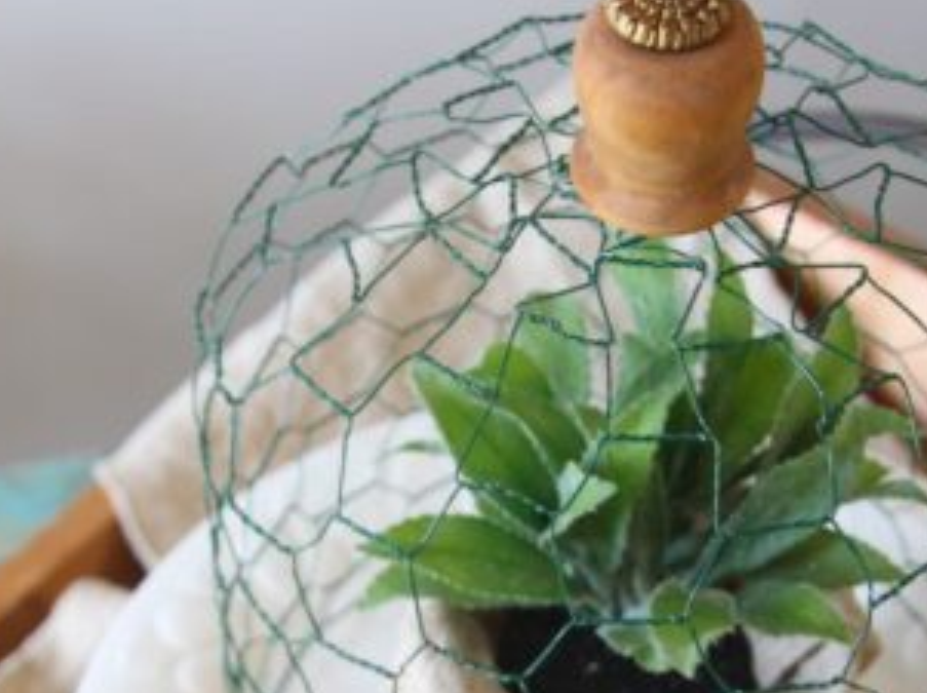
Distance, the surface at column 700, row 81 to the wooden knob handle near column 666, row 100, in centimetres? 0.6 centimetres
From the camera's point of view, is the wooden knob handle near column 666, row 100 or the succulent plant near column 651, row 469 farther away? The succulent plant
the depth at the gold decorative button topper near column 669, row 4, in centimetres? 49.4 centimetres
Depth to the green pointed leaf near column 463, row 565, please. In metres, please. 0.597 metres
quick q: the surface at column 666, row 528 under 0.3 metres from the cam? No
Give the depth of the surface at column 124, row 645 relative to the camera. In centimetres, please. 70.6 centimetres
